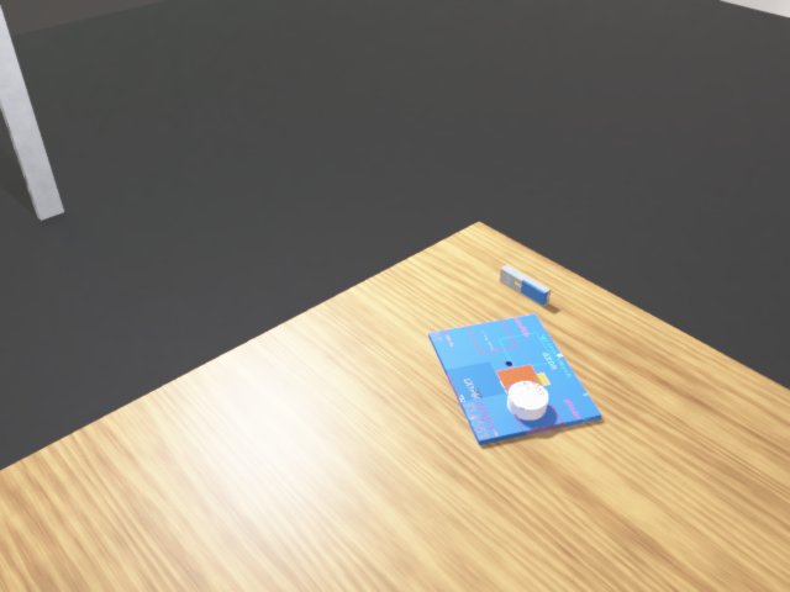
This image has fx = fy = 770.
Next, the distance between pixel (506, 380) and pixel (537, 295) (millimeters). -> Approx. 182mm
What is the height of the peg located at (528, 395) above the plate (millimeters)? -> Approx. 19mm
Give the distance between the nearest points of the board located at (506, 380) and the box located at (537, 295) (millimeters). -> Approx. 28mm
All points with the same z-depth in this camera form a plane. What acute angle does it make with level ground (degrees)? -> Approx. 52 degrees
